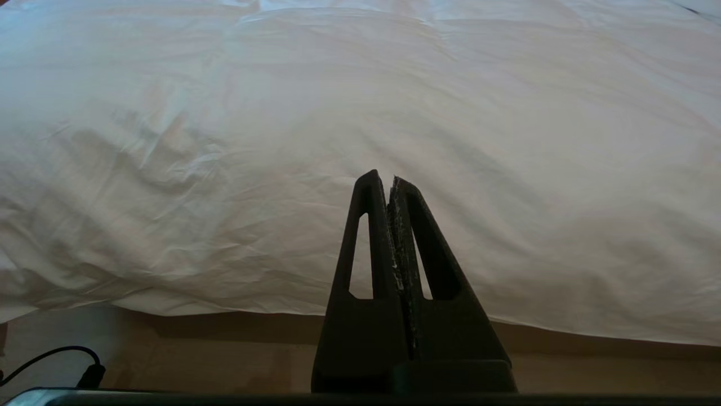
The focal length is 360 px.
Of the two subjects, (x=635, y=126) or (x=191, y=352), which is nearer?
(x=635, y=126)

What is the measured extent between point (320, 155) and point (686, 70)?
521mm

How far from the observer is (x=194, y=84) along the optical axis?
0.41 m

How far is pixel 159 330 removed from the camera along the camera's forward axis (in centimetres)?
80.8

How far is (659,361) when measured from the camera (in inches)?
31.87

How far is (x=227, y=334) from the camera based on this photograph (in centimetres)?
80.4

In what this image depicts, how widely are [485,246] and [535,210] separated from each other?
0.06 metres

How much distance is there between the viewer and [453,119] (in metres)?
0.39

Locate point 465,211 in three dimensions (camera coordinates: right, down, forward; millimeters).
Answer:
(109, 6, 380)

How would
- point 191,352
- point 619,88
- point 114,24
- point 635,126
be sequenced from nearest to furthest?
point 635,126
point 619,88
point 114,24
point 191,352

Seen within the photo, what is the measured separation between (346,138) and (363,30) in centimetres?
25.0

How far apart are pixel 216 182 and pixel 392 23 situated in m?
0.38

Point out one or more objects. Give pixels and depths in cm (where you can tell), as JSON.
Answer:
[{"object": "black cable", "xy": [92, 375]}, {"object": "duvet", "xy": [360, 84], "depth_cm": 41.7}]

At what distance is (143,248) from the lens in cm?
39.8

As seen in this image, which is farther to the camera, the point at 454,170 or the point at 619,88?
the point at 619,88

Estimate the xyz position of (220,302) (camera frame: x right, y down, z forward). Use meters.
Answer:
(-0.175, 0.121, 0.455)

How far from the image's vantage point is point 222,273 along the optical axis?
0.41m

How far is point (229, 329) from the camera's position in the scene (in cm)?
80.9
